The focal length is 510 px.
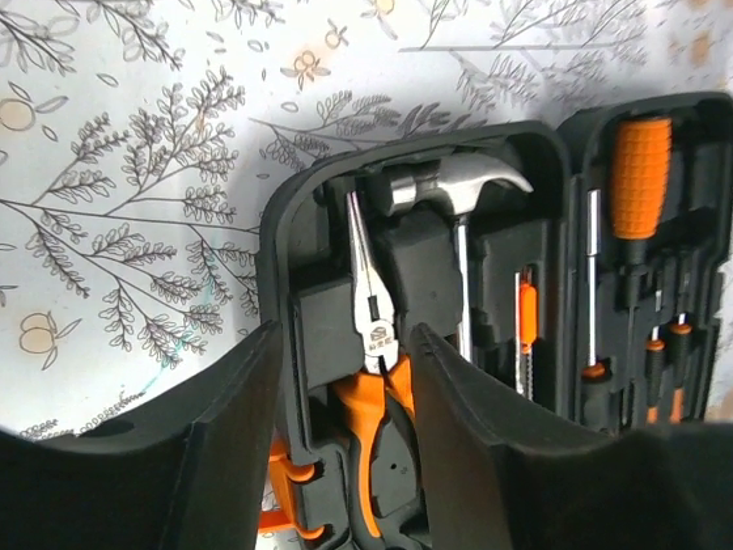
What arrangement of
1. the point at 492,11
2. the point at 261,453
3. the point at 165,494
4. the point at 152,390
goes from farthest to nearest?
the point at 492,11 > the point at 152,390 > the point at 261,453 > the point at 165,494

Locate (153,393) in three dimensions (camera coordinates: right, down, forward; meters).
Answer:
(-0.077, 0.043, 0.184)

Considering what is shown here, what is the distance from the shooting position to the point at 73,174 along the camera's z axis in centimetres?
15.4

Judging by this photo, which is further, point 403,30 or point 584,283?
point 584,283

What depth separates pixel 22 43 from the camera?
14.0 centimetres

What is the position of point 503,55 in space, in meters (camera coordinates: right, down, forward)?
(0.063, -0.101, 0.233)

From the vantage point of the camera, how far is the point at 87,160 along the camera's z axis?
155mm

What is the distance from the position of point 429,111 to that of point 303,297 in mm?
102

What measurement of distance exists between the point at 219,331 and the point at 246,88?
0.293 feet

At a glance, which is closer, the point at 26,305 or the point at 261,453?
the point at 261,453

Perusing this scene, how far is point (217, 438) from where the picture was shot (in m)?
0.079

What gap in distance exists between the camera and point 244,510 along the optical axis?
3.85 inches

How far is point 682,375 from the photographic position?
0.340 metres

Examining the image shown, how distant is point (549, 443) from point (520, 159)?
6.92 inches

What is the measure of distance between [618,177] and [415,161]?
0.136 meters

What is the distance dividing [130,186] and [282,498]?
129 millimetres

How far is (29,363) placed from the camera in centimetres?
16.0

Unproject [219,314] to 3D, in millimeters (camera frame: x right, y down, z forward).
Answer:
(-55, 15, 190)

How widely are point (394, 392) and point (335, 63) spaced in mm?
133

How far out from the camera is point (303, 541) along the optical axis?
20.6cm

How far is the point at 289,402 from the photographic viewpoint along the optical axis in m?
0.181

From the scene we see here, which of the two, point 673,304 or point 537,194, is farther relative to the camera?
point 673,304

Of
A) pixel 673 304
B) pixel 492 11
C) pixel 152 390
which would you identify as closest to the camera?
pixel 152 390
